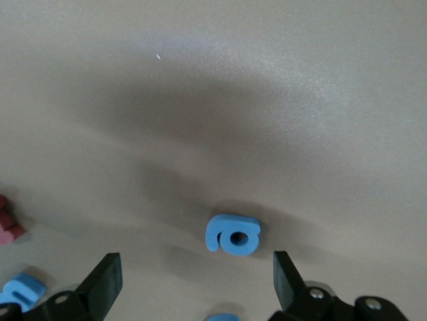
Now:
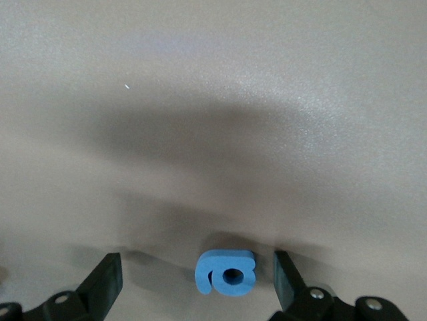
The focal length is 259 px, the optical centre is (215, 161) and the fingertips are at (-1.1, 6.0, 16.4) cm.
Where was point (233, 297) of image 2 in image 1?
[237, 256]
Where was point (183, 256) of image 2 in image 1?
[194, 218]
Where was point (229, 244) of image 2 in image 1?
[237, 210]
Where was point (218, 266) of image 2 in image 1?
[227, 228]
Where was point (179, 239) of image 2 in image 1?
[188, 203]
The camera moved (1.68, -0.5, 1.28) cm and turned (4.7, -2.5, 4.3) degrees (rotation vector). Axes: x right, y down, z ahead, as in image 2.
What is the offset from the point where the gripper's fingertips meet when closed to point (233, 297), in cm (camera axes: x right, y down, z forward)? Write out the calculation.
In image 1: (237, 256)
Lens distortion: small
With the camera's turn undone = (237, 256) rotated by (-4.7, 2.5, -4.3) degrees = (258, 279)
Parallax in x = 258 - 233 = 25 px
Pixels from centre = 258 - 215 = 43 px
Depth = (focal length · move right - pixels from centre · move ahead) / parallax = (259 · 1.68 - 43 · 1.28) / 25 = (435.12 - 55.04) / 25 = 380.08 / 25 = 15.2 cm
Right of the camera = (x - centre x) · depth / focal length = (233 - 215) · 15.2 / 259 = 1.1 cm
Down from the camera = (y - centre y) · depth / focal length = (297 - 161) · 15.2 / 259 = 8.0 cm
Offset = (right, down, depth) - fingertips = (1.1, 8.0, 15.2) - (-1.1, 6.0, 16.4) = (2.2, 2.0, -1.2) cm
Would the fingertips close on that exact spot? no
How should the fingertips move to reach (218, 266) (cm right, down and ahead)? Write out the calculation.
In image 1: (227, 228)
Lens distortion: small
With the camera's turn undone = (227, 228) rotated by (-4.7, 2.5, -4.3) degrees = (245, 250)
Parallax in x = 245 - 218 = 27 px
Pixels from centre = 245 - 215 = 30 px
Depth = (focal length · move right - pixels from centre · move ahead) / parallax = (259 · 1.68 - 30 · 1.28) / 27 = (435.12 - 38.4) / 27 = 396.72 / 27 = 14.7 cm
Right of the camera = (x - centre x) · depth / focal length = (218 - 215) · 14.7 / 259 = 0.2 cm
Down from the camera = (y - centre y) · depth / focal length = (266 - 161) · 14.7 / 259 = 6.0 cm
Offset = (right, down, depth) - fingertips = (0.2, 6.0, 14.7) - (-1.1, 6.0, 16.4) = (1.3, 0.0, -1.7) cm
Would the fingertips close on that exact spot? yes
